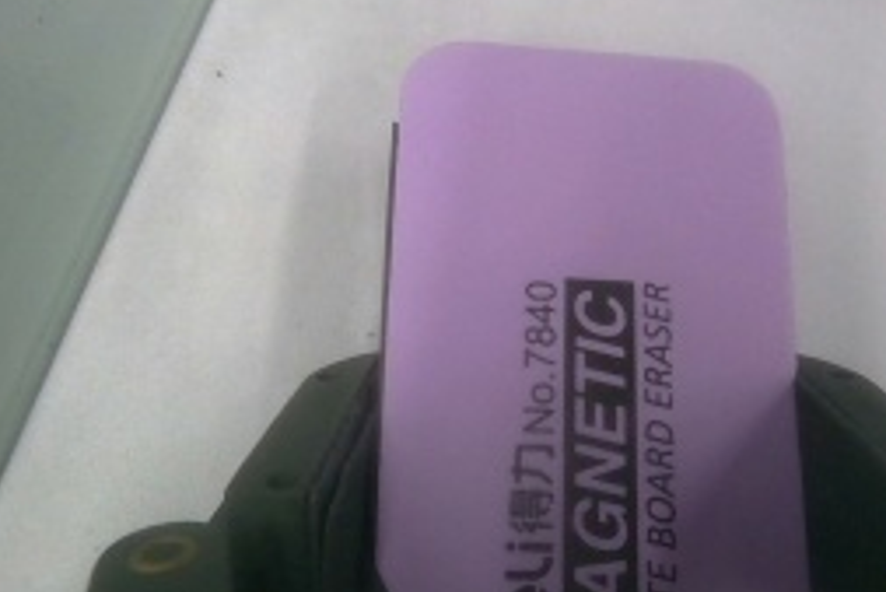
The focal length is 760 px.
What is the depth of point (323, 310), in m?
0.118
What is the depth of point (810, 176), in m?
0.133
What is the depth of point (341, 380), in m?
0.091
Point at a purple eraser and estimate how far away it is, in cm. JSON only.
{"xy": [593, 572], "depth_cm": 7.5}
